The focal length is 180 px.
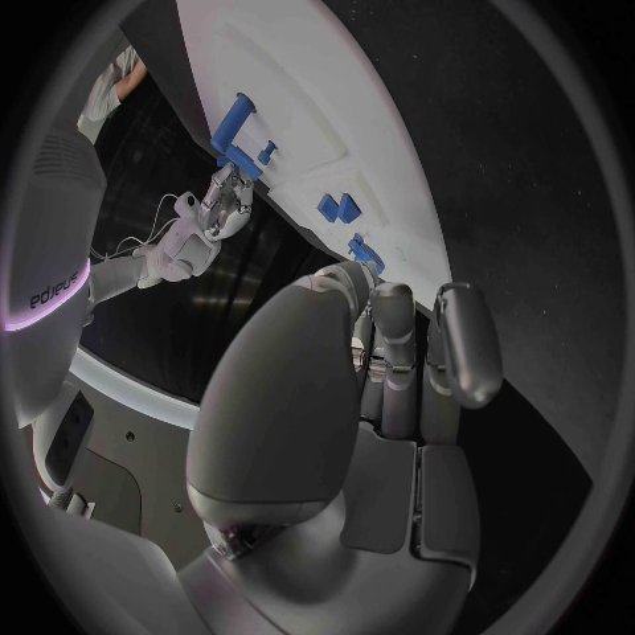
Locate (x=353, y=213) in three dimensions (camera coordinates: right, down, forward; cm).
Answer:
(3.2, -8.0, 15.9)

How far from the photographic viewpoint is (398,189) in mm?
109

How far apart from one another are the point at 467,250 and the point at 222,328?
1.156m

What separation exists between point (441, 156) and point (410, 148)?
0.058ft

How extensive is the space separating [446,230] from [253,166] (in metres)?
0.241

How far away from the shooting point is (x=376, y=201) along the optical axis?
0.457ft

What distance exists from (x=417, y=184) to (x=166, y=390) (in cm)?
155.7

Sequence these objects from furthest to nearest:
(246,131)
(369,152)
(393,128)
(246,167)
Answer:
(246,167) → (246,131) → (369,152) → (393,128)

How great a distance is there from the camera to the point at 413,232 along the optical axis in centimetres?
13.8

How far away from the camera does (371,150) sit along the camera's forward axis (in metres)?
0.095

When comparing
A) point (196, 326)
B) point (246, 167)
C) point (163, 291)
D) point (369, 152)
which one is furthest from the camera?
point (196, 326)

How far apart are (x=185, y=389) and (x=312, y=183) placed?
142.6 centimetres

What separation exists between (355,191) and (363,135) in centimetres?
5.0

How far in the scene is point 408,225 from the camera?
0.137 m

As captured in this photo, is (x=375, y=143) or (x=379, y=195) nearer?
(x=375, y=143)

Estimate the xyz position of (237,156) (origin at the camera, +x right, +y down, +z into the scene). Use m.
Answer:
(-0.112, -0.176, 0.191)

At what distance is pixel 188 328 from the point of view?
0.890 metres

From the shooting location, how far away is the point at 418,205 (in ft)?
0.351

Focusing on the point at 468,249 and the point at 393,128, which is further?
the point at 468,249

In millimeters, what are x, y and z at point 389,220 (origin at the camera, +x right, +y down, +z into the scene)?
(65, -74, 152)

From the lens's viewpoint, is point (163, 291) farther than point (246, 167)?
Yes

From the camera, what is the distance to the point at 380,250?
0.235 metres

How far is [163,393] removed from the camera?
3.184 ft
